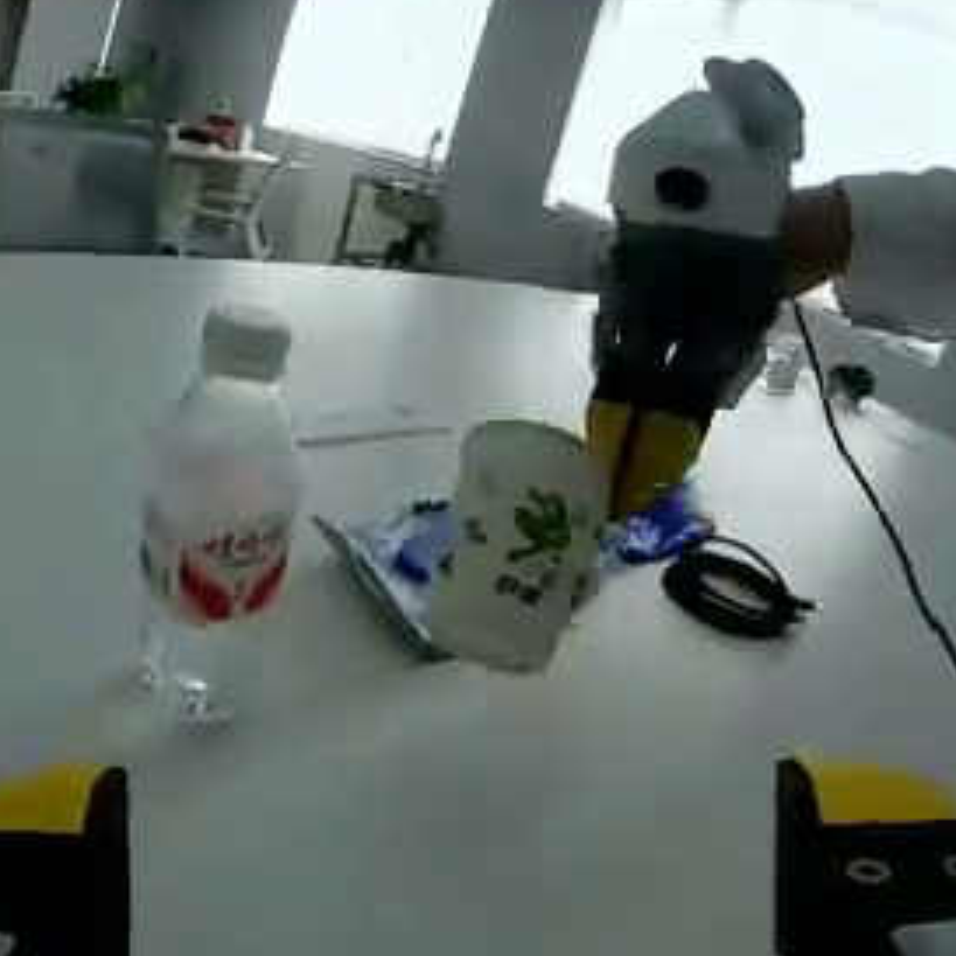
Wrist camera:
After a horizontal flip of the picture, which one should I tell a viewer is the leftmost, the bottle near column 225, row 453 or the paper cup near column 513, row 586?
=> the paper cup
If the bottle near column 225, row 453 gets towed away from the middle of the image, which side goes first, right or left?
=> left
